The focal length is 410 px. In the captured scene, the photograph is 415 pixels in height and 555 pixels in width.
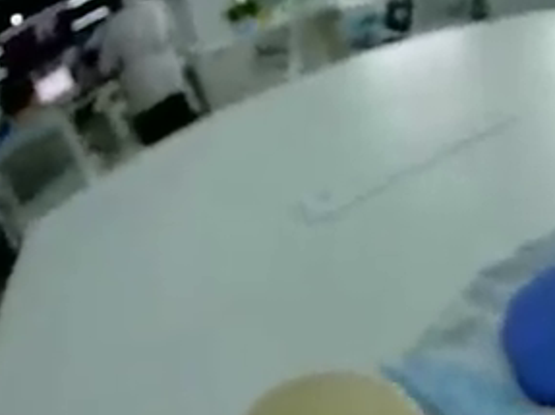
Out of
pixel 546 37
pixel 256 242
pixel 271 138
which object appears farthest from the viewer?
pixel 546 37

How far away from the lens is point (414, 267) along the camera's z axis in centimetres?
27.4

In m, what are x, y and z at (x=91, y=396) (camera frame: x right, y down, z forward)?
(-0.166, 0.140, 0.291)

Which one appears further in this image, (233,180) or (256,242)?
(233,180)

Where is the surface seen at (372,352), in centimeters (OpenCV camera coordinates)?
(5.3, 8.5, 22.6)

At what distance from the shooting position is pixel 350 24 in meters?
2.75

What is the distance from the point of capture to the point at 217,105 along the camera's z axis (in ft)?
9.17

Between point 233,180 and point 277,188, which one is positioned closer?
point 277,188

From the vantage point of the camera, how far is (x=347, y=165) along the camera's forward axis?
1.468 ft

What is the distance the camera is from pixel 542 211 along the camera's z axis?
0.890ft

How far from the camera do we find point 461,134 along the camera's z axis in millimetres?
428

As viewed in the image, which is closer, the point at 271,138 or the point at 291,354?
the point at 291,354

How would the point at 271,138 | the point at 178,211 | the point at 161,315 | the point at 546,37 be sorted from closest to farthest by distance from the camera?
the point at 161,315 < the point at 178,211 < the point at 271,138 < the point at 546,37

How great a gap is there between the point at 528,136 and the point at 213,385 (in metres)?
0.39

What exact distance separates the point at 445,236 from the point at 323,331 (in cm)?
11.8

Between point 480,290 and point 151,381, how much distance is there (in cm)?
23.9

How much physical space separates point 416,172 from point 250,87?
2.56 m

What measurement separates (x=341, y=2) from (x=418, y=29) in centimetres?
116.6

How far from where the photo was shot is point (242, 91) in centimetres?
280.3

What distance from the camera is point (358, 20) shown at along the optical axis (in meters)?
2.75

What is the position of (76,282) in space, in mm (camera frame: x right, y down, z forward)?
(-262, 80, 471)

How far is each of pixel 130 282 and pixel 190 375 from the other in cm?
17.5

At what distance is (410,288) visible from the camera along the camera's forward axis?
258mm
